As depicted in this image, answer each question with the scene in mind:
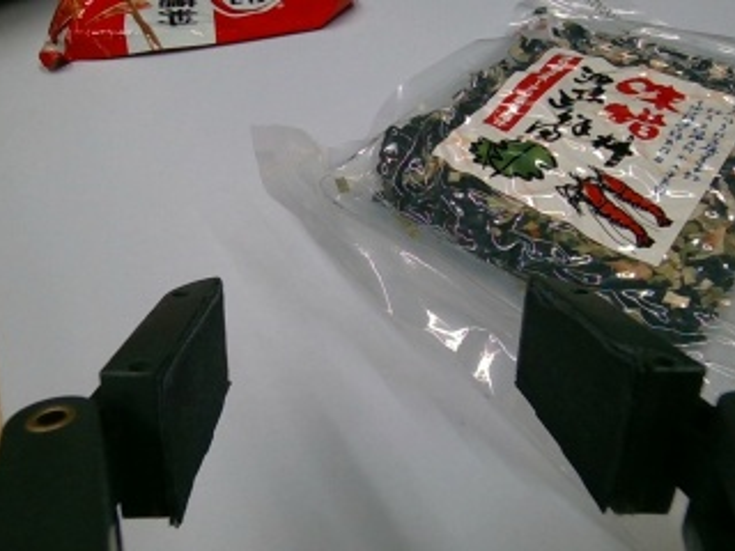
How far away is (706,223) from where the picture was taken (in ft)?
0.657

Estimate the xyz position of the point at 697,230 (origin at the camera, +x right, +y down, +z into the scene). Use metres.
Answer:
(0.125, -0.017, 0.198)

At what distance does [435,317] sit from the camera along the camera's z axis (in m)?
0.189

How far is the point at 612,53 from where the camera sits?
0.274 meters

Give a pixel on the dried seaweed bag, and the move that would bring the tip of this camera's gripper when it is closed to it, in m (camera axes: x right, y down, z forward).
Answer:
[577,161], offset (0.089, -0.055, 0.106)

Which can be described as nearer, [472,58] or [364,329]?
[364,329]

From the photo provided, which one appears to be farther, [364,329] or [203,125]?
[203,125]

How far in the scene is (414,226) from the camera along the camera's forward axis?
20.7 cm

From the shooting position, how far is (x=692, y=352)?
6.72 inches

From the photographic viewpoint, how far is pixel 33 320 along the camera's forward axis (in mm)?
197

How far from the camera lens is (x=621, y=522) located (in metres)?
0.148

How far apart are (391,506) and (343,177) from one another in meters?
0.133

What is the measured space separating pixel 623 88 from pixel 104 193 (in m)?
0.260

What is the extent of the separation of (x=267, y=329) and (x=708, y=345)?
15.2 cm

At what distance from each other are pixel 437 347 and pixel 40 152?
0.239m

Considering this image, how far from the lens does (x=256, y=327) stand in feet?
0.628

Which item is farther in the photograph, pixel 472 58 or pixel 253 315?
pixel 472 58

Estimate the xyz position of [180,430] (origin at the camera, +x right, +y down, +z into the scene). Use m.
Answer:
(-0.028, 0.023, 0.071)
